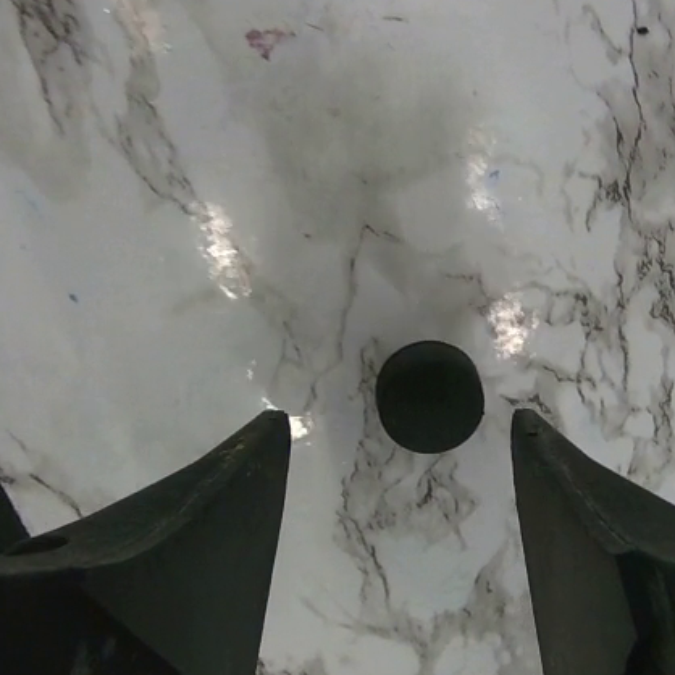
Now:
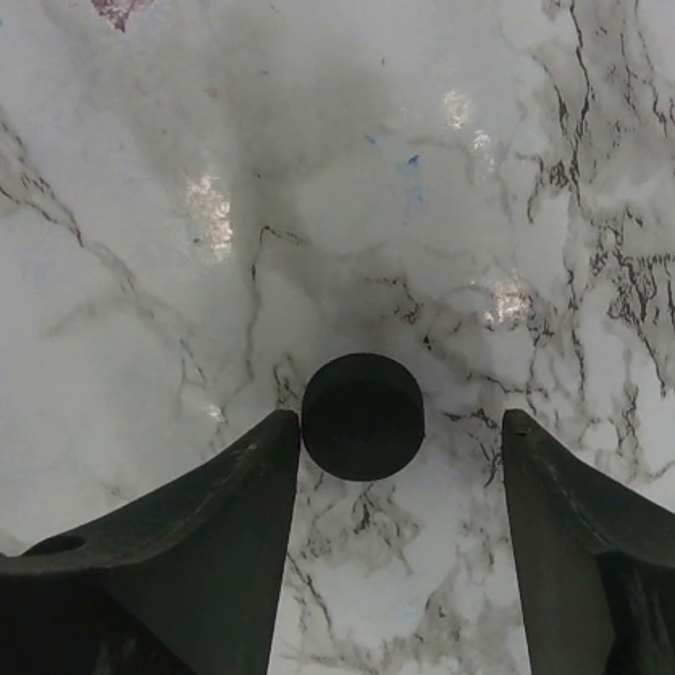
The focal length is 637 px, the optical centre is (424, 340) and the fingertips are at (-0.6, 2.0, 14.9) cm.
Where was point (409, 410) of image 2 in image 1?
[470, 393]
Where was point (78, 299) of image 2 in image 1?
[201, 282]
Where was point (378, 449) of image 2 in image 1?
[442, 428]
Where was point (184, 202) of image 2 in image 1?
[301, 202]
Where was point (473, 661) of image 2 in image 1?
[515, 638]
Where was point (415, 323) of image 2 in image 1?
[486, 315]
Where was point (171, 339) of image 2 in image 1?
[276, 321]
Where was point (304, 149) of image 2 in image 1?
[404, 161]
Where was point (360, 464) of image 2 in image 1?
[427, 441]
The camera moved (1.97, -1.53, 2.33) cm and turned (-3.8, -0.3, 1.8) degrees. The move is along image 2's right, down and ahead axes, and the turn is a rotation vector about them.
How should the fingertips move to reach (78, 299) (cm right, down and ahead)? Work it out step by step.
In image 1: (201, 282)
Lens distortion: small
Without the rotation = (201, 282) rotated by (3.8, 0.3, -1.8) degrees = (201, 246)
Disparity in x = 201 - 78 = 123 px
Pixels from centre = 201 - 424 = -223 px
Depth = (focal length · move right - pixels from centre · move ahead) / disparity = (637 · 1.97 - (-223) · 2.33) / 123 = (1254.89 - (-519.59)) / 123 = 1774.48 / 123 = 14.4 cm
Right of the camera = (x - centre x) · depth / focal length = (78 - 424) · 14.4 / 637 = -7.8 cm
Down from the camera = (y - centre y) · depth / focal length = (299 - 340) · 14.4 / 637 = -0.9 cm
Offset = (right, down, depth) - fingertips = (-7.8, -0.9, 14.4) - (-0.6, 2.0, 14.9) = (-7.2, -2.9, -0.5) cm
Is that point where the fingertips would close? no
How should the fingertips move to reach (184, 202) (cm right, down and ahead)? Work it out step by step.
In image 1: (301, 202)
Lens distortion: small
Without the rotation = (301, 202) rotated by (3.8, 0.3, -1.8) degrees = (297, 161)
Disparity in x = 297 - 184 = 113 px
Pixels from centre = 297 - 424 = -127 px
Depth = (focal length · move right - pixels from centre · move ahead) / disparity = (637 · 1.97 - (-127) · 2.33) / 113 = (1254.89 - (-295.91)) / 113 = 1550.8 / 113 = 13.7 cm
Right of the camera = (x - centre x) · depth / focal length = (184 - 424) · 13.7 / 637 = -5.2 cm
Down from the camera = (y - centre y) · depth / focal length = (202 - 340) · 13.7 / 637 = -3.0 cm
Offset = (right, down, depth) - fingertips = (-5.2, -3.0, 13.7) - (-0.6, 2.0, 14.9) = (-4.6, -5.0, -1.2) cm
Is that point where the fingertips would close? no
